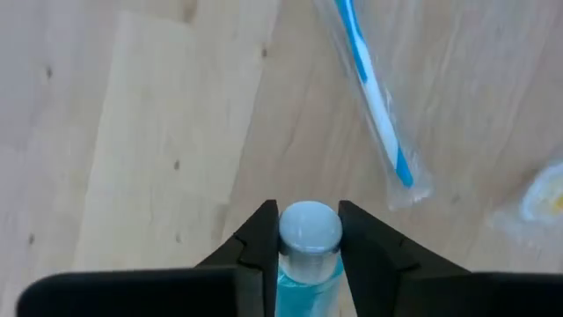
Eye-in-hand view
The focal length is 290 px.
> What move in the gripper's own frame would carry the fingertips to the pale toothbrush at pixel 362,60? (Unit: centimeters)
Go 3.3 cm to the right, 5.4 cm up and 6.8 cm forward.
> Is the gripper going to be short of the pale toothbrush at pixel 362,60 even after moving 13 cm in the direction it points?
no
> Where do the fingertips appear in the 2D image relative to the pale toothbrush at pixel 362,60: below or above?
In the 2D image, the fingertips are below the pale toothbrush at pixel 362,60.
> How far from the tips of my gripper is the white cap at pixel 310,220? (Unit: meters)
About 0.016 m straight-line.
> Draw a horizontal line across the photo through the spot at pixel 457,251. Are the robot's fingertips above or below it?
The robot's fingertips appear above the spot at pixel 457,251 in the photo.
